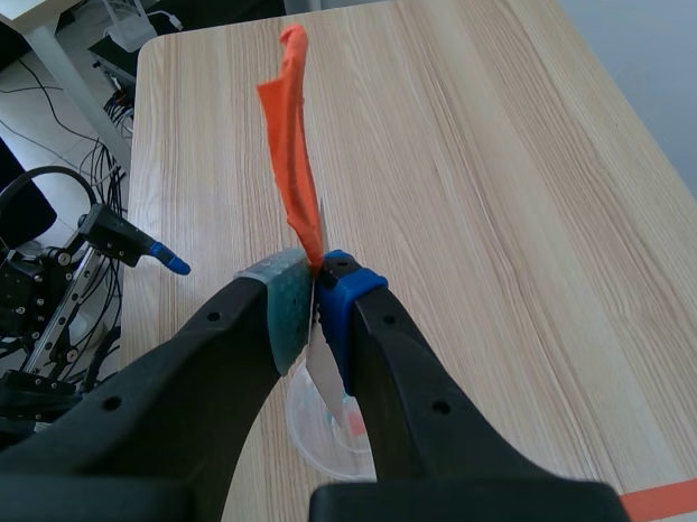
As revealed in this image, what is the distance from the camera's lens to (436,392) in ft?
0.23

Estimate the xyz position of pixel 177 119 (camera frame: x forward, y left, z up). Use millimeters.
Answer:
(550, 215, 178)

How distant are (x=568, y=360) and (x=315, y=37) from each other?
52.1 cm

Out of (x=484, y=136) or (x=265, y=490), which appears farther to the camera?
(x=484, y=136)

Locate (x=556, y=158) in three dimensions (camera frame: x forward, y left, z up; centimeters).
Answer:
(49.6, -23.9, 11.8)

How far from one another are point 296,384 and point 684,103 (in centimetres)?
76.7

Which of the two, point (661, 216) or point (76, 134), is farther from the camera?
point (76, 134)

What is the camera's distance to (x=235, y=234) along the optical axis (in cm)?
46.8

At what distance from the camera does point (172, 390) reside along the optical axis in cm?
7.0

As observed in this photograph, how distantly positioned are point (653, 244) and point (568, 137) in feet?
0.52

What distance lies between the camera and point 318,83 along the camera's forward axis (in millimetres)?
569

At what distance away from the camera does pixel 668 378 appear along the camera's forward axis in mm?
377

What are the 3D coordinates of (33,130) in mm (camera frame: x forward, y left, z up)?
(1611, 1163, 481)

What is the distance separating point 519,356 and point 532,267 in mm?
95

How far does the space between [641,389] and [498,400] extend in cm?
12.7

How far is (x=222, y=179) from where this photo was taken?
50.3 centimetres

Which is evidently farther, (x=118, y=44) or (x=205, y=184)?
(x=118, y=44)

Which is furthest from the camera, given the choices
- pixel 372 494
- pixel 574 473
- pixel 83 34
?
pixel 83 34

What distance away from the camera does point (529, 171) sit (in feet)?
1.60

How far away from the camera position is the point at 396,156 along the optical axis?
507mm

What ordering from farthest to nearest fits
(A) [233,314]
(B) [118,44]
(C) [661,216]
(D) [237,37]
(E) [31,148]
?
(E) [31,148], (B) [118,44], (D) [237,37], (C) [661,216], (A) [233,314]

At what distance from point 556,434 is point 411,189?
0.904 feet

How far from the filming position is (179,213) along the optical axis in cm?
48.4
